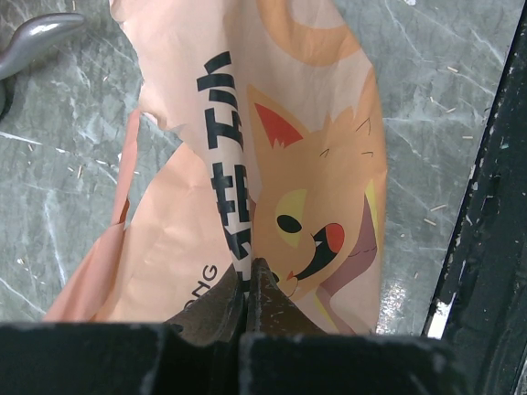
Which way is the grey metal scoop located at column 37, row 34 from the fingertips, left or right, and how far?
Answer:
The side-to-side move that centers the gripper on the grey metal scoop located at column 37, row 34 is 6.2 inches to the left.
How far must you still advance to be level with the grey metal scoop located at column 37, row 34?
Answer:
Along the tool axis, the grey metal scoop located at column 37, row 34 sits beyond the tool tip by 7.0 inches.
